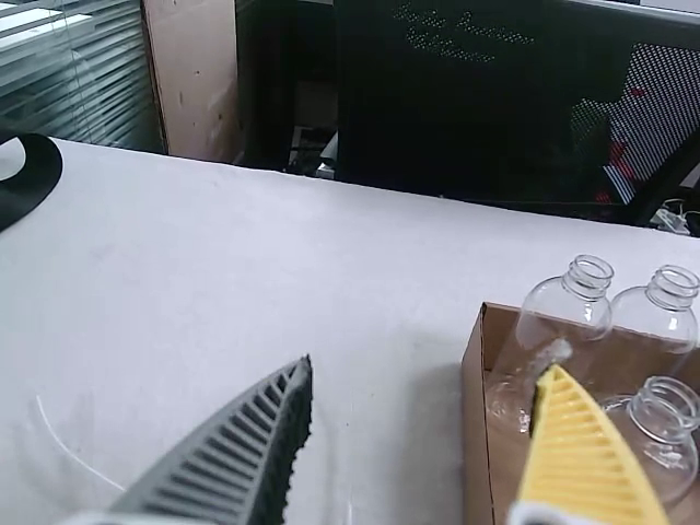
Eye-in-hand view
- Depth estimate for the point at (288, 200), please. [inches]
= 21.6
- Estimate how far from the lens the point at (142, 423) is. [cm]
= 31.7
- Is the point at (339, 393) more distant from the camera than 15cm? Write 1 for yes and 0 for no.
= 1
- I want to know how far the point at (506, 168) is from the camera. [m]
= 0.705
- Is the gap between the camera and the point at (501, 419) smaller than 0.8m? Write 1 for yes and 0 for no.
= 1
